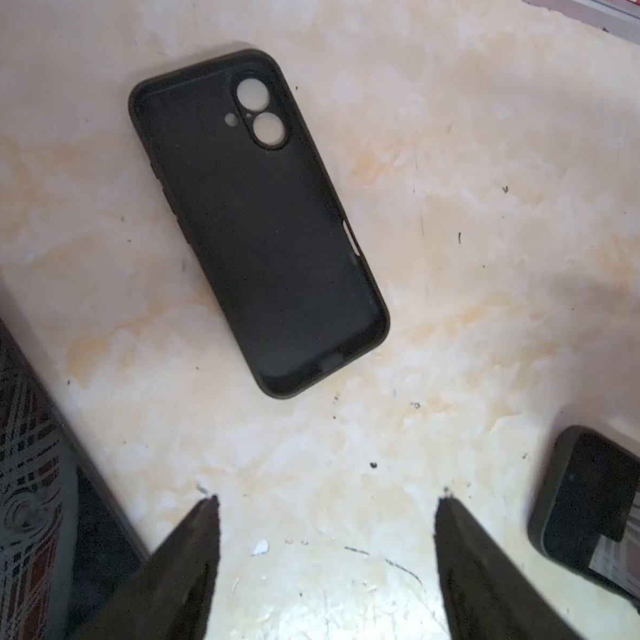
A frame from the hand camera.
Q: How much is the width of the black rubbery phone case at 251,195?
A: The span of the black rubbery phone case at 251,195 from edge to edge is 0.077 meters.
